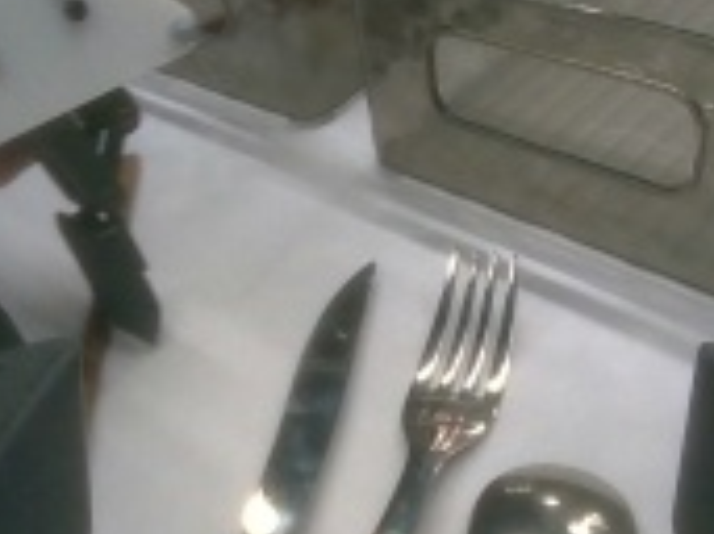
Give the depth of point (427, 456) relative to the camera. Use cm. 22.9 centimeters from the camera.
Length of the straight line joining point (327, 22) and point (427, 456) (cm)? Just about 17.2 centimeters.
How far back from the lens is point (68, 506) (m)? Somewhere near 0.089 meters.
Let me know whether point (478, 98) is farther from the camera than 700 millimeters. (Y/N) N.
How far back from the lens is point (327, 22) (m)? That's 0.332 meters.
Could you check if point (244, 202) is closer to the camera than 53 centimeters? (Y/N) Y.
